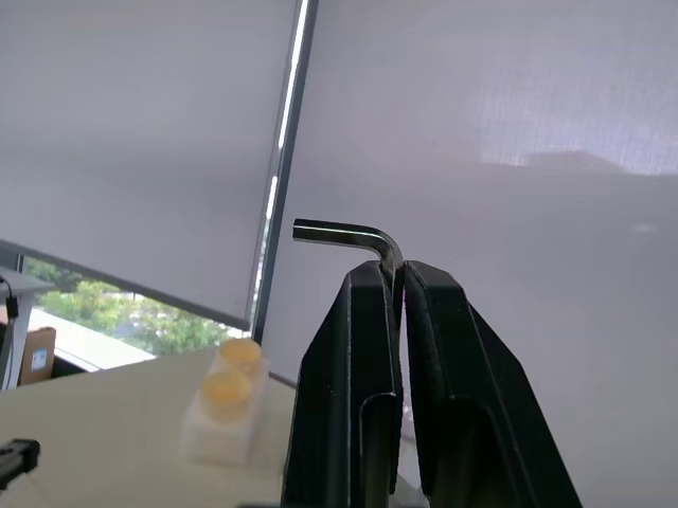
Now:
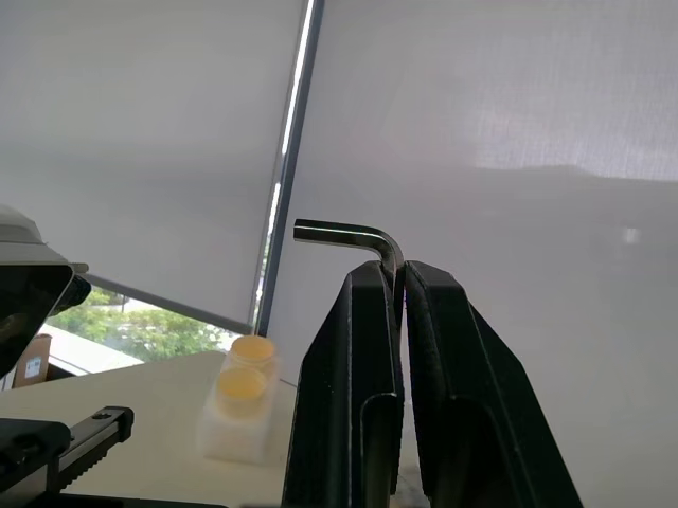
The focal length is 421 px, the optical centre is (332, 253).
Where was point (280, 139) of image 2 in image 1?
[276, 131]
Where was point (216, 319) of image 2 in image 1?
[212, 313]
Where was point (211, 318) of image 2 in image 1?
[207, 312]
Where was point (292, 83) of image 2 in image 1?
[289, 71]
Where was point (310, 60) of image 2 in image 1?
[307, 47]
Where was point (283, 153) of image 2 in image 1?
[279, 146]
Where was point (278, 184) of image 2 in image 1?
[274, 178]
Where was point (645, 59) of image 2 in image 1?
[663, 38]
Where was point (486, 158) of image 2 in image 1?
[489, 148]
